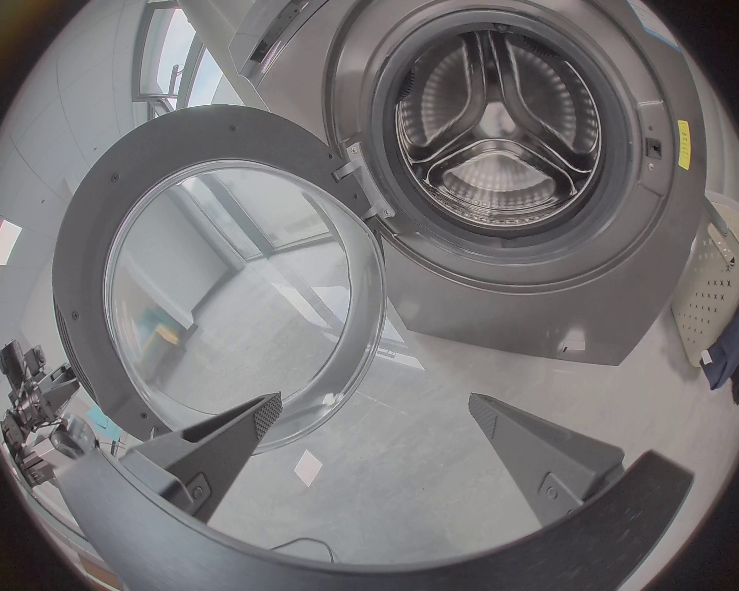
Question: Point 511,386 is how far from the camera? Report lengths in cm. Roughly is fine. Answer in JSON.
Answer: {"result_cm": 39}

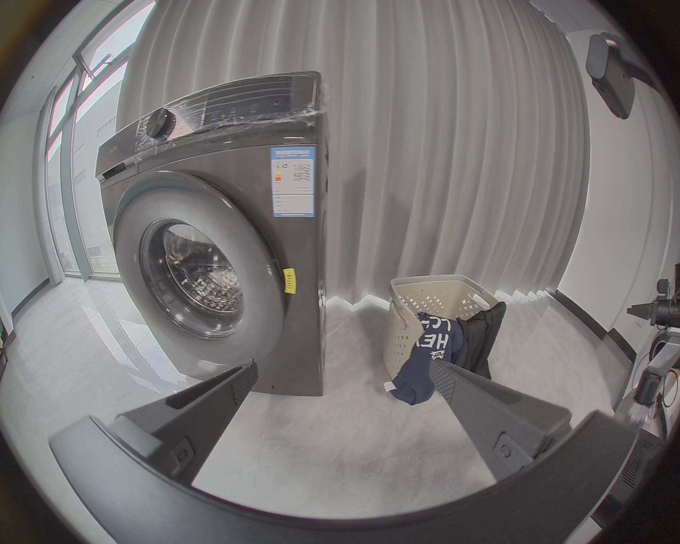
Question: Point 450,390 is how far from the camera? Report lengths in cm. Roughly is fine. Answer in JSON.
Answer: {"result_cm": 7}

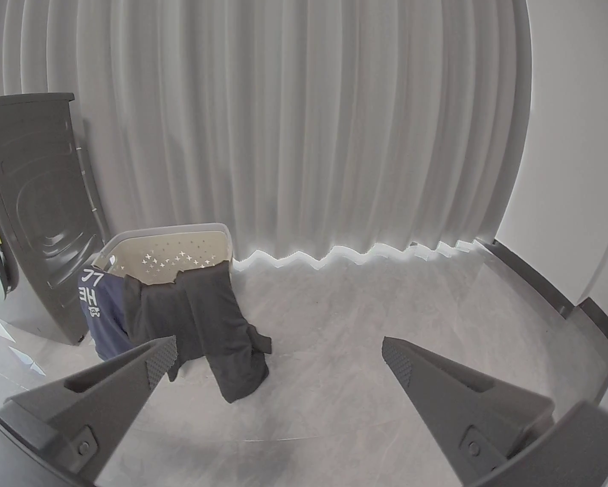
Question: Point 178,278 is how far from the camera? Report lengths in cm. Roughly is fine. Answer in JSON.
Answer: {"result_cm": 44}

